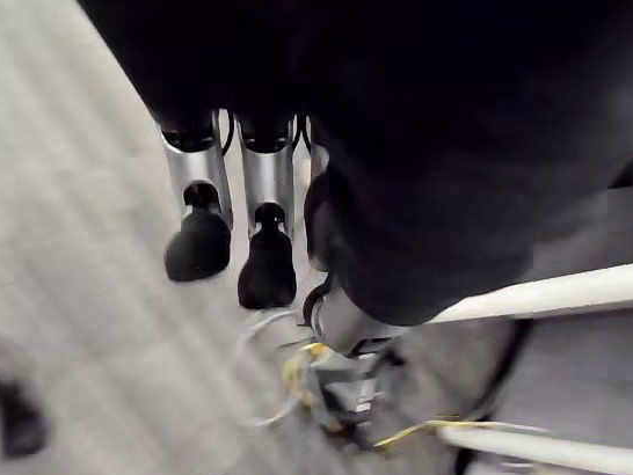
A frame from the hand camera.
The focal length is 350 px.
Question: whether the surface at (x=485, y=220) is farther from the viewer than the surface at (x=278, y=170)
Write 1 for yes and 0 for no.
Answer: 0

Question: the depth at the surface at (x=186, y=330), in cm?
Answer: 68.9 centimeters

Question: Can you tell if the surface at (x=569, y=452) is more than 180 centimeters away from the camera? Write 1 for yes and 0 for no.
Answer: 0

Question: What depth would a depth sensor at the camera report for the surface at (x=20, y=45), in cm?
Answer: 66.3 centimeters

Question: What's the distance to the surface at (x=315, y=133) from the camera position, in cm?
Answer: 6.8 centimeters

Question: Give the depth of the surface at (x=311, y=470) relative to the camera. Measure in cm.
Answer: 76.5 centimeters

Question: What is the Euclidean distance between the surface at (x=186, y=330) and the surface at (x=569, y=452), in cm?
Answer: 87.2 centimeters

